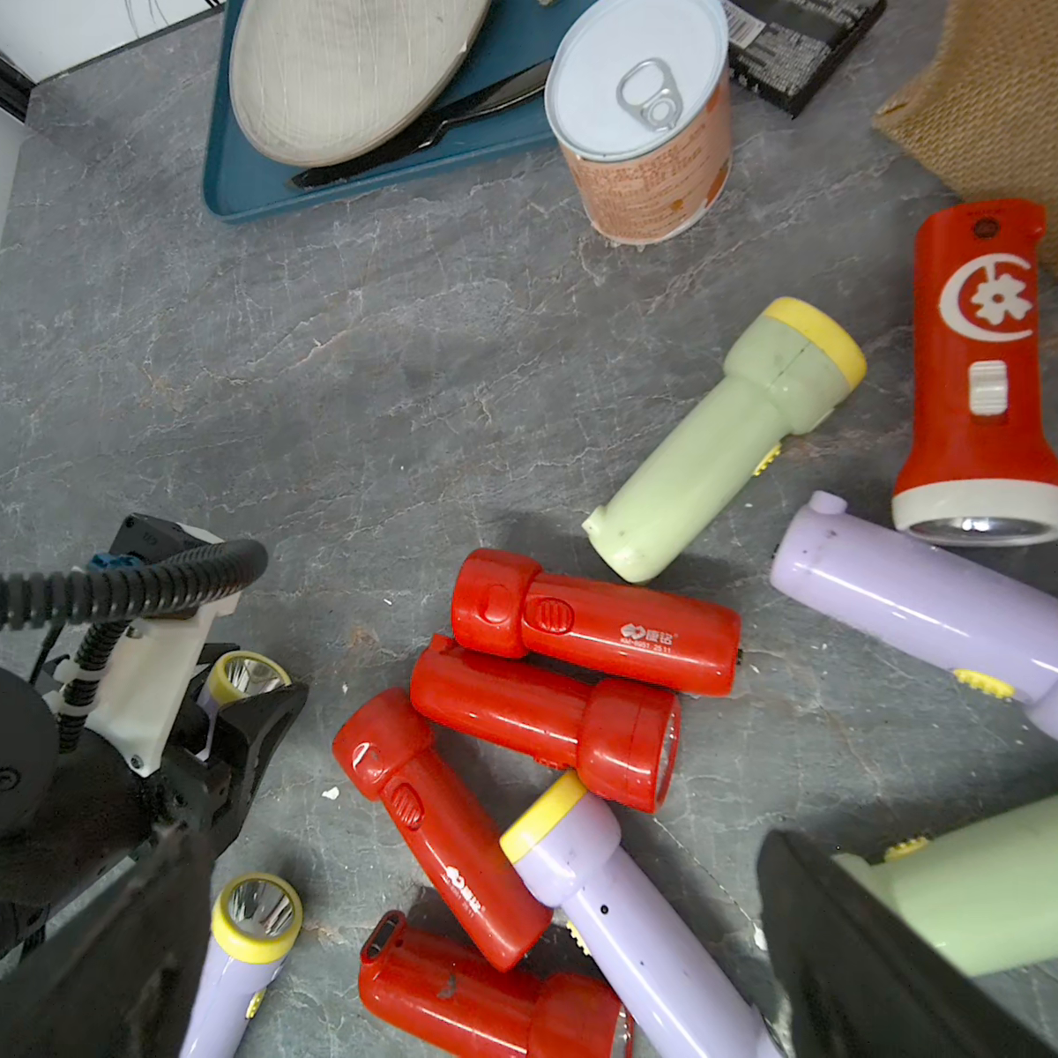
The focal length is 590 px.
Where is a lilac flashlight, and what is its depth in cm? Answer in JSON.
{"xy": [696, 1019], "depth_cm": 21.4}
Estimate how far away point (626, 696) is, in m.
0.24
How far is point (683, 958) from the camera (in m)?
0.22
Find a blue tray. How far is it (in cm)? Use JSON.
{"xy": [519, 34], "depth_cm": 34.0}
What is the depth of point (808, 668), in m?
0.24
